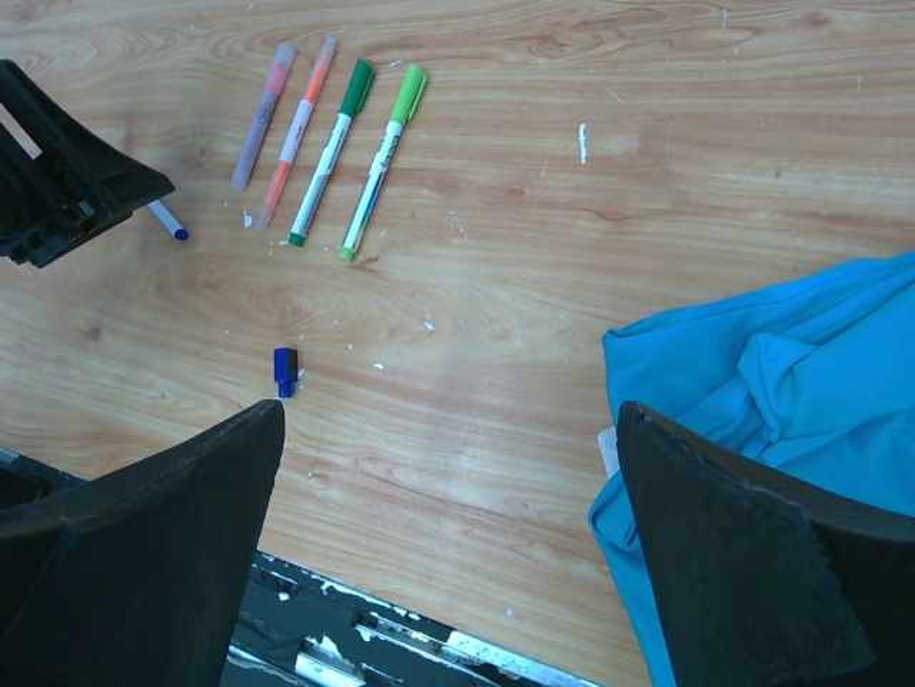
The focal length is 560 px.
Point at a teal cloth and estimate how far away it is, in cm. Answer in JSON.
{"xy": [792, 372], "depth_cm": 23.8}
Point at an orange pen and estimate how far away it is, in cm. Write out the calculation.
Position in the image: (300, 122)
Edge pixels: (260, 228), (332, 36)
Span in the image = sqrt((332 - 260)^2 + (228 - 36)^2) = 205 px
Real span ≈ 15.5 cm
Distance from the camera = focal length * real span / span in the image = 560 * 15.5 / 205 = 42.3 cm
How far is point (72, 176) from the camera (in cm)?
33.7
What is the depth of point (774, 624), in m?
0.077
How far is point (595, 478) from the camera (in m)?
0.301
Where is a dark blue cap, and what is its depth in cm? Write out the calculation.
Position in the image: (283, 357)
Edge pixels: (285, 348), (285, 397)
Span in the image = 397 - 348 = 49 px
Real span ≈ 3.3 cm
Distance from the camera = focal length * real span / span in the image = 560 * 3.3 / 49 = 37.7 cm
